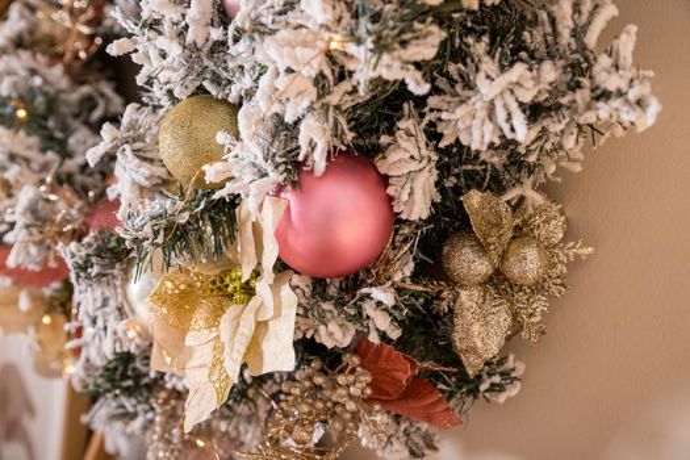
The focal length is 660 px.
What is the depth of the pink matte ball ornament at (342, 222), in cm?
55.1
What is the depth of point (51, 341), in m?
0.99
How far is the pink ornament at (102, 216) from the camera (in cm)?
85.6
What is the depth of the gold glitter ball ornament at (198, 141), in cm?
60.3
